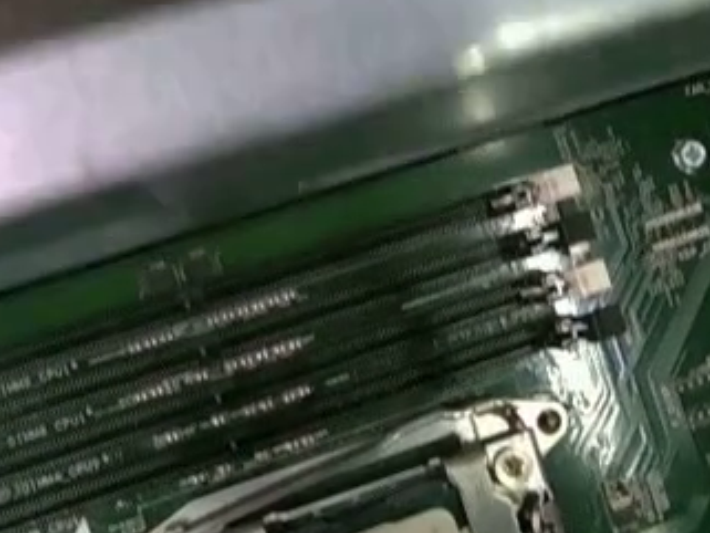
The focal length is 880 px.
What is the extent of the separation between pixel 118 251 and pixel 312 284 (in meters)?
0.042

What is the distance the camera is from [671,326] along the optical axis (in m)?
0.203

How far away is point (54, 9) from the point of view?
0.039 metres

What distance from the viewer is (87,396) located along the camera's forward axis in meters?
0.182

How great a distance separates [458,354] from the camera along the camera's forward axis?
19.4 centimetres

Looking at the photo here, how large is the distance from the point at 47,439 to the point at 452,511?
86 millimetres

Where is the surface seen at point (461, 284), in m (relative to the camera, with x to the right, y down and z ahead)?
(0.023, 0.004, 0.194)

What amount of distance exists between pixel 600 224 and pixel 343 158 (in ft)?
0.218

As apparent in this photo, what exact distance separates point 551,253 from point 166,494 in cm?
9.6

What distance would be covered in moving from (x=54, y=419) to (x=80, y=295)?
0.026 metres

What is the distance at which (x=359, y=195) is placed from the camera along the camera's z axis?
192mm

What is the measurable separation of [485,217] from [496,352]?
30 millimetres

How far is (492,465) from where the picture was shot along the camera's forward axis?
0.190 meters

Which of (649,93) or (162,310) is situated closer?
(162,310)

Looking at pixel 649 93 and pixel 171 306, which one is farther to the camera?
pixel 649 93

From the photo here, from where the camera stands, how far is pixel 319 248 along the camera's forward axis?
19.0cm

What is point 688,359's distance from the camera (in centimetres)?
20.4

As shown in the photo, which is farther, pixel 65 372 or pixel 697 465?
pixel 697 465

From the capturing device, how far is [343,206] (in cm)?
19.2

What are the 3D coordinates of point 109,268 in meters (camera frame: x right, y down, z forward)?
(-0.052, 0.000, 0.184)

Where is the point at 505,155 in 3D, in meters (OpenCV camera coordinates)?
(0.034, -0.025, 0.197)
